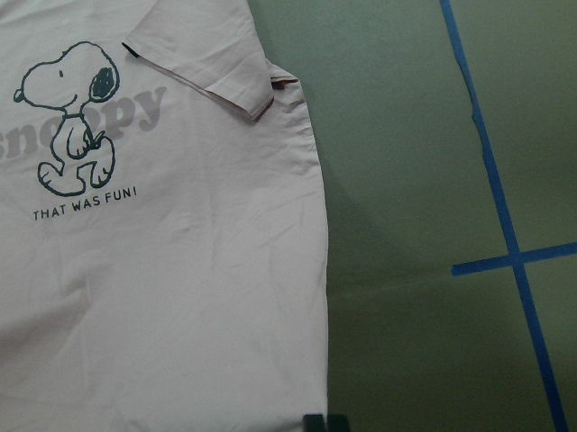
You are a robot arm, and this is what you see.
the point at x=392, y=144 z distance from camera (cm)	40.4
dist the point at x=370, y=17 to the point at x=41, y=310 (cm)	43.6
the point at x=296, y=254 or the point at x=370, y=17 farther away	point at x=370, y=17
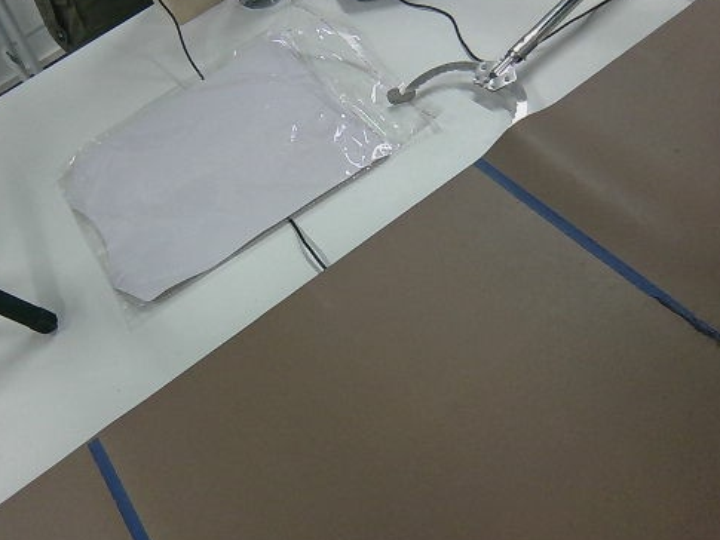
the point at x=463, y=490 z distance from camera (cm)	46.1
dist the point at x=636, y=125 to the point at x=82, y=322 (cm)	59.0
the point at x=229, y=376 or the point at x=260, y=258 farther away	point at x=260, y=258
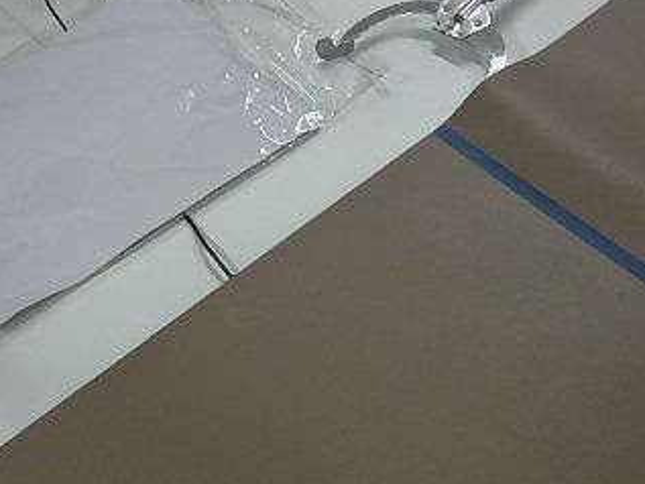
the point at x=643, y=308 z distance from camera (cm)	52.7
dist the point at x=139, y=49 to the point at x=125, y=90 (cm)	5.6
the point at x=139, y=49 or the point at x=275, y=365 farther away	point at x=139, y=49
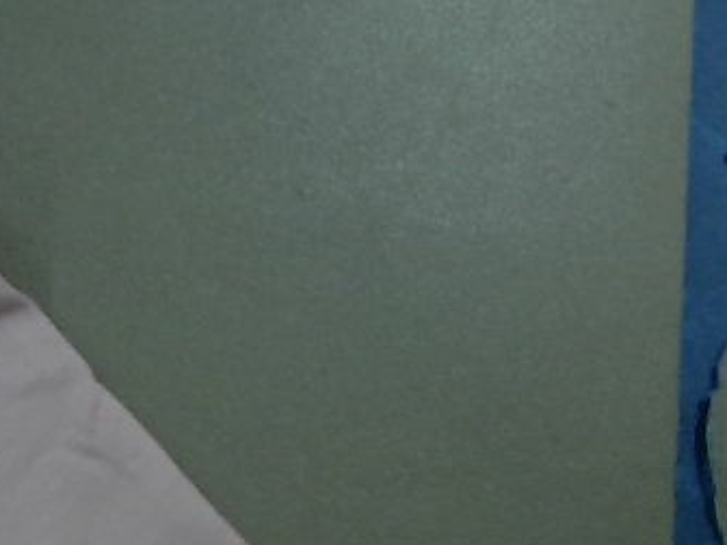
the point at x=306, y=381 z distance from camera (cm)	17.5
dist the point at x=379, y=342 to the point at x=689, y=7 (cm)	8.8
